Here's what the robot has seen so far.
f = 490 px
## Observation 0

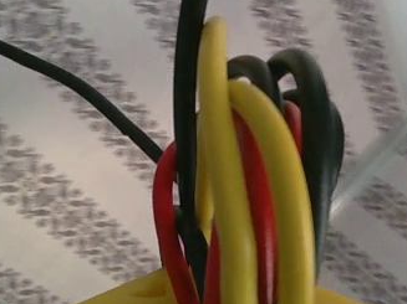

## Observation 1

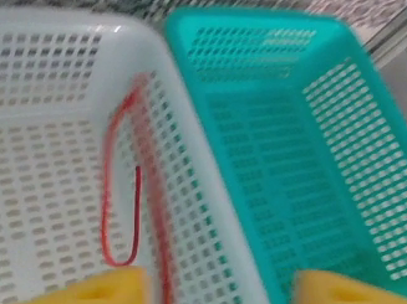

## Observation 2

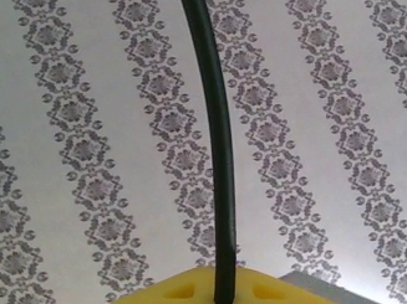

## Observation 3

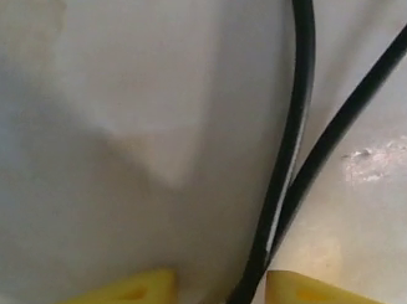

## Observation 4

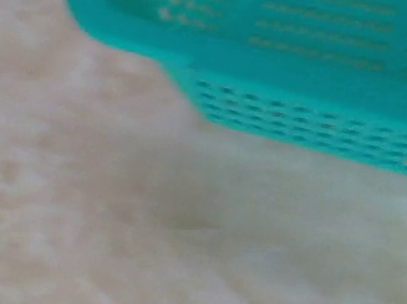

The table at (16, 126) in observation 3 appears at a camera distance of 83 mm.
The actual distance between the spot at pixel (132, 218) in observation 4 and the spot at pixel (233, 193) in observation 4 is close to 51 mm.
